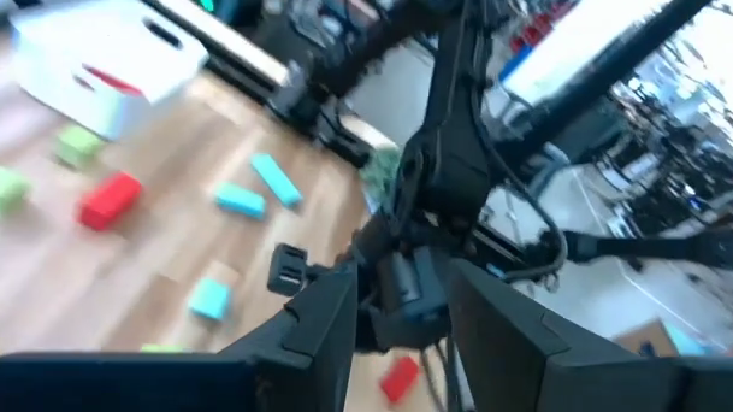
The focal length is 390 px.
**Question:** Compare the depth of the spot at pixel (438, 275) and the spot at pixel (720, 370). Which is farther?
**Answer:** spot at pixel (438, 275)

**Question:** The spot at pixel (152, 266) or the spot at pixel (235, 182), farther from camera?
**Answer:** spot at pixel (235, 182)

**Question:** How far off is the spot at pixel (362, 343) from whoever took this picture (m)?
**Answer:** 0.342

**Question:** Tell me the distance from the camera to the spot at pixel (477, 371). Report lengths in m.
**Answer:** 0.084

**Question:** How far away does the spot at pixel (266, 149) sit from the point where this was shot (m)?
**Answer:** 0.635

